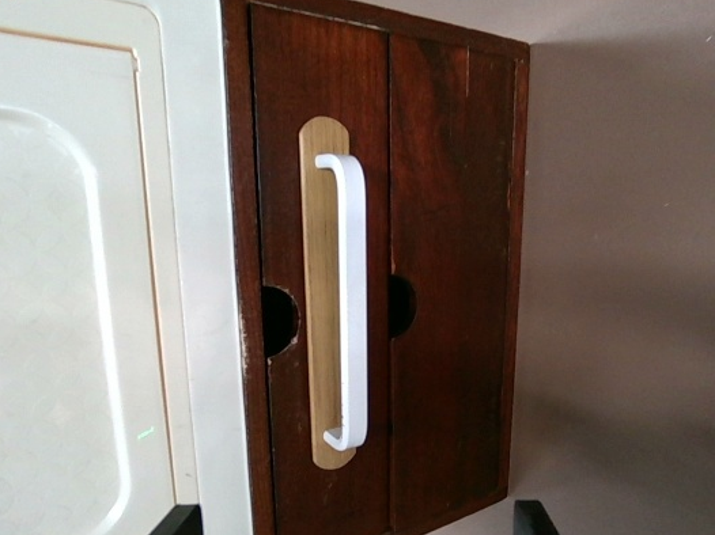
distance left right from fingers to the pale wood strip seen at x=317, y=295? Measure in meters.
left 0.031 meters
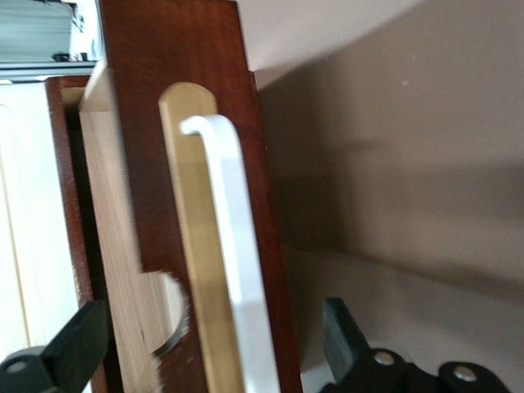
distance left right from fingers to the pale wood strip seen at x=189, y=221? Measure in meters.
left 0.010 meters
